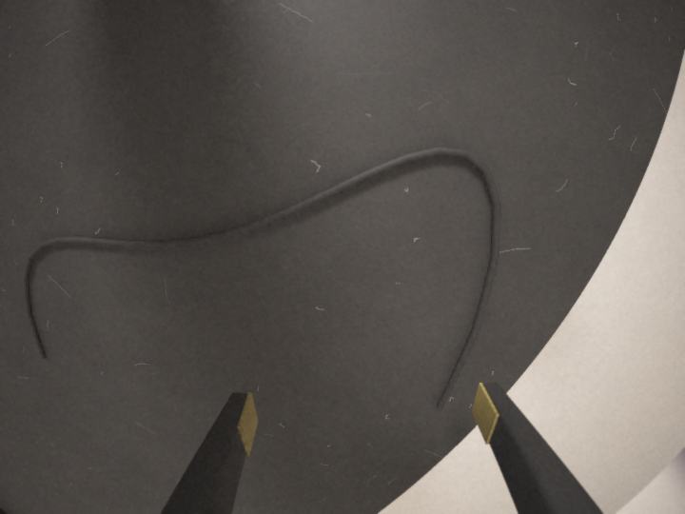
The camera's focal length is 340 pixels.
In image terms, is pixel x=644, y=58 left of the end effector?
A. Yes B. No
B

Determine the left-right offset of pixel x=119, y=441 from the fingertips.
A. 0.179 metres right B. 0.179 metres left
B

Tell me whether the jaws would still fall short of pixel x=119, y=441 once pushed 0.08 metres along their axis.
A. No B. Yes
A

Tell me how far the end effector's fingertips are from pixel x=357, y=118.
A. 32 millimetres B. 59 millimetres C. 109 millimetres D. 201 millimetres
C

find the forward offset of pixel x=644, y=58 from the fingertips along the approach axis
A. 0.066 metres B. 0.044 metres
B

